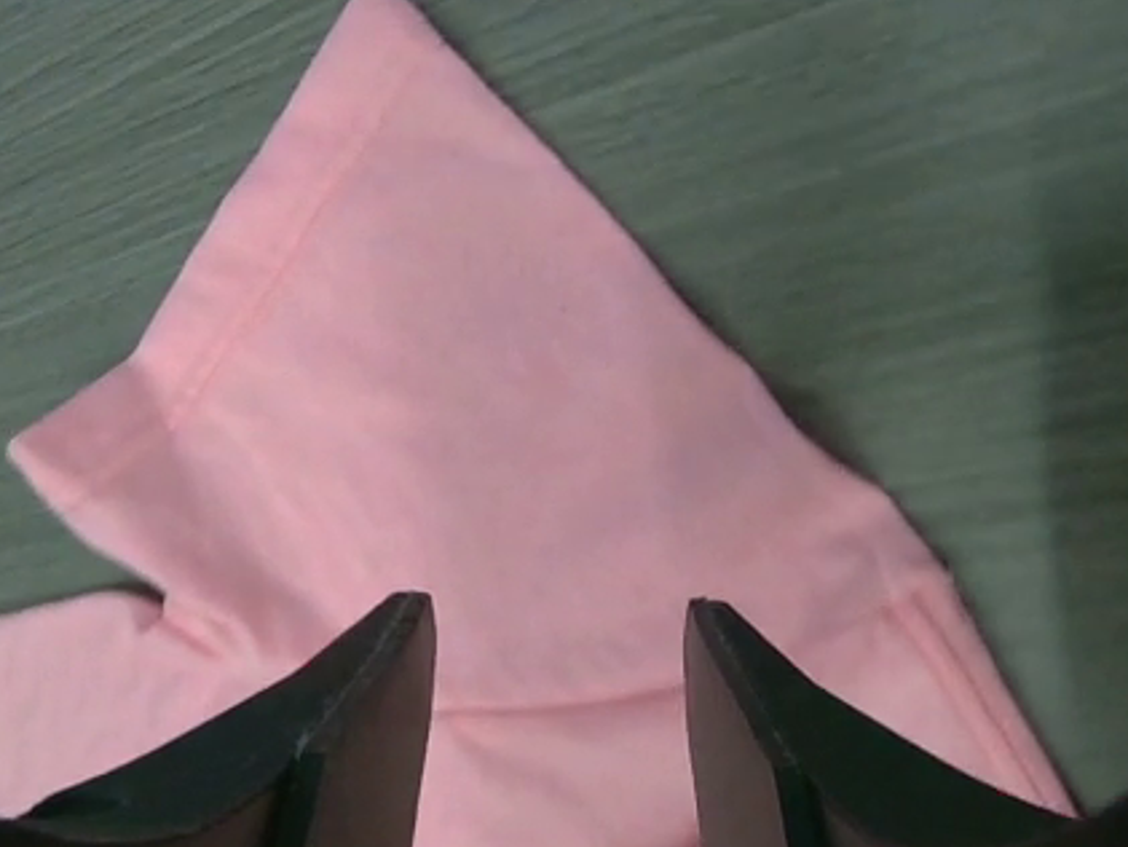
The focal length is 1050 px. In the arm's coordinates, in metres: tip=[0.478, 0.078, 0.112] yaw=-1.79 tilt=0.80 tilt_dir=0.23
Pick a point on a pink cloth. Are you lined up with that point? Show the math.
Pink cloth: at (416, 373)
Spot straight below the gripper: (730, 511)
Error right in the image ≈ -0.079 m
Error up in the image ≈ 0.028 m
Image right, in the arm's axes = (cos(yaw), sin(yaw)) = (cos(-1.79), sin(-1.79)) = (-0.217, -0.976)
Image up, in the arm's axes = (-sin(yaw), cos(yaw)) = (0.976, -0.217)
Move = error right × image right + error up × image up = -0.079 × (-0.217, -0.976) + 0.028 × (0.976, -0.217) = (0.044, 0.071) m
New position = tip + move = (0.478, 0.078) + (0.044, 0.071) = (0.522, 0.149) m
Distance to move = √(0.044² + 0.071²) = 0.084 m
Lined up (within 0.02 m)? 0.084 ≥ 0.02, so no
